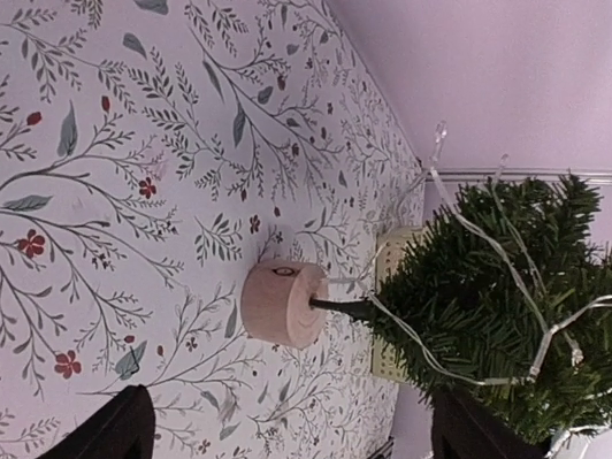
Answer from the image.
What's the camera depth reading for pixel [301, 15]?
About 41.5 centimetres
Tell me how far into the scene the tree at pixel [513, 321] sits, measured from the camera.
About 21.9 centimetres
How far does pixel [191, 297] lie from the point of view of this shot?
About 29.2 centimetres
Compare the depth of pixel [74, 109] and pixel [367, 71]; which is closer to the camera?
Pixel [74, 109]
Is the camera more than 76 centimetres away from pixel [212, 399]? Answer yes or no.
No
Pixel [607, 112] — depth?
About 59.0 centimetres
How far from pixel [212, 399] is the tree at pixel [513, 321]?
About 24.9 centimetres
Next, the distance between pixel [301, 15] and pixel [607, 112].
About 62.5 centimetres
